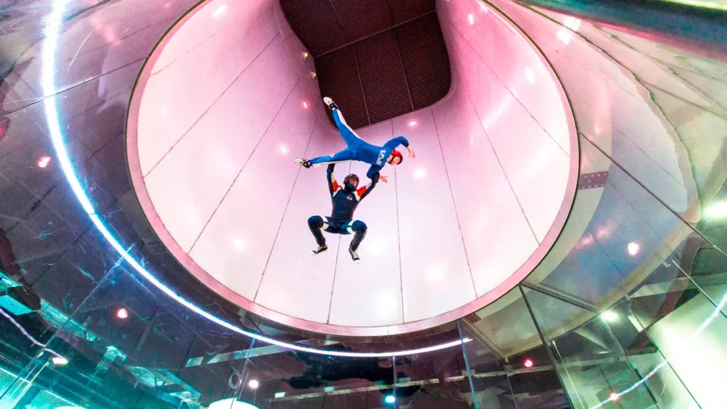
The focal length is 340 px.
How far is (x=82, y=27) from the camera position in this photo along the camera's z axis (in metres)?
2.71

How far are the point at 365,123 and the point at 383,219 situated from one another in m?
2.44

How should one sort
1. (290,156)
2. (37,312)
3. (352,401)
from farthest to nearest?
(290,156), (352,401), (37,312)

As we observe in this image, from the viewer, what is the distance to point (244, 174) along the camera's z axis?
5.17 m

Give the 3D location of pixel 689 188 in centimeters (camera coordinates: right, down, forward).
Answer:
(234, -11, 247)

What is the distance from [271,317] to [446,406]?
8.77ft

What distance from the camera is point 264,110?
5.54 m

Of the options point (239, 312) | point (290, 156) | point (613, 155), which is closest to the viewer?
point (613, 155)

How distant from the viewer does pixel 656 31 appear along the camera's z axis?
0.95 meters

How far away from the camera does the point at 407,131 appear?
22.4 ft

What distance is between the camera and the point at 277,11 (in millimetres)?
6156

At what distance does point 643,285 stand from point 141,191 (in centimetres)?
511

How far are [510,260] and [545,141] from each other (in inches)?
64.9

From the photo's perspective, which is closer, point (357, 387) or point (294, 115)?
point (357, 387)

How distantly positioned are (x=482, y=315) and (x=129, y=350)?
13.5 feet

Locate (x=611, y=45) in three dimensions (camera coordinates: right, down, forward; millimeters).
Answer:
(1499, -958, 2082)

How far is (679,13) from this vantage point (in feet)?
2.90

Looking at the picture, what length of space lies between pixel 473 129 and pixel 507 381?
3.81 meters

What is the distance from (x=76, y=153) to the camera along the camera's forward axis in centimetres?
321

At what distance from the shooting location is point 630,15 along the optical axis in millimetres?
1002

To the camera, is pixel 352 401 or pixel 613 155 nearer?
pixel 613 155

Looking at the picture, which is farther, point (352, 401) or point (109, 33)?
point (352, 401)

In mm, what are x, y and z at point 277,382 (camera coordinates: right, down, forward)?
(-1043, 2150, 4168)
